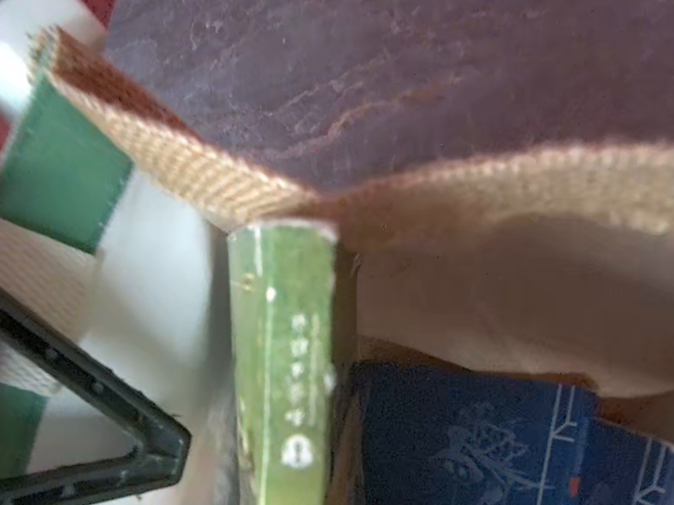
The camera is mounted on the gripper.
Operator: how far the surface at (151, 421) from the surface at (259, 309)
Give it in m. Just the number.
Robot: 0.096
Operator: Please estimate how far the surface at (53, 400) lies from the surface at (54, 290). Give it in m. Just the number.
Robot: 0.027
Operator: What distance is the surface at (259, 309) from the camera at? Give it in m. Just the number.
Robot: 0.066
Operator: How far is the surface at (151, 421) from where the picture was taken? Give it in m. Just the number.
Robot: 0.145
